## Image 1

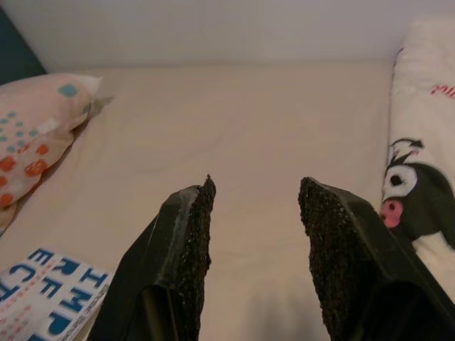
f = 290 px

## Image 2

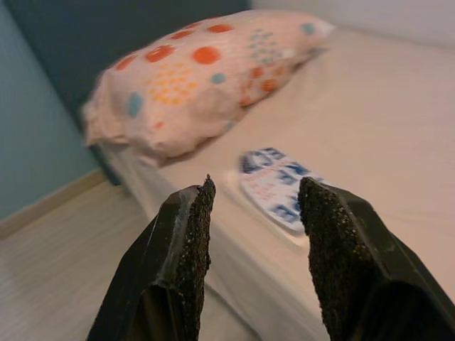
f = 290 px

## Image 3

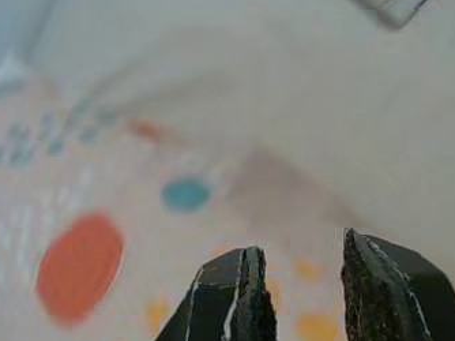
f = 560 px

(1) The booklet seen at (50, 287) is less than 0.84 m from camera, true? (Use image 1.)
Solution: yes
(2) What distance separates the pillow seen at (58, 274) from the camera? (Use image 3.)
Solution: about 0.293 m
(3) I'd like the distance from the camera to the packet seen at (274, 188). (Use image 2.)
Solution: about 0.512 m
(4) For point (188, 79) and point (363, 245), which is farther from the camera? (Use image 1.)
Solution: point (188, 79)
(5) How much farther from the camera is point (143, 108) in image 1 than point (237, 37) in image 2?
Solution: 0.130 m
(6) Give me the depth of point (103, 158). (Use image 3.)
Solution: about 0.352 m
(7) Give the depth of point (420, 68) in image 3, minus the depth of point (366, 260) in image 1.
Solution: 0.287 m
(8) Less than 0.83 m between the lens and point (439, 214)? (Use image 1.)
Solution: yes
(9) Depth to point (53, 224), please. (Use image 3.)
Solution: about 0.320 m
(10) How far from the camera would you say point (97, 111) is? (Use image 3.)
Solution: about 0.456 m
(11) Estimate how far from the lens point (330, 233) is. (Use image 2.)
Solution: about 0.078 m
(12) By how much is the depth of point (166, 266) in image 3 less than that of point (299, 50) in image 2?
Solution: 0.523 m
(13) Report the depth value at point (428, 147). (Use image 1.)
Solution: about 0.440 m
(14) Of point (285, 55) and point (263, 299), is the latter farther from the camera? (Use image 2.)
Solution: no
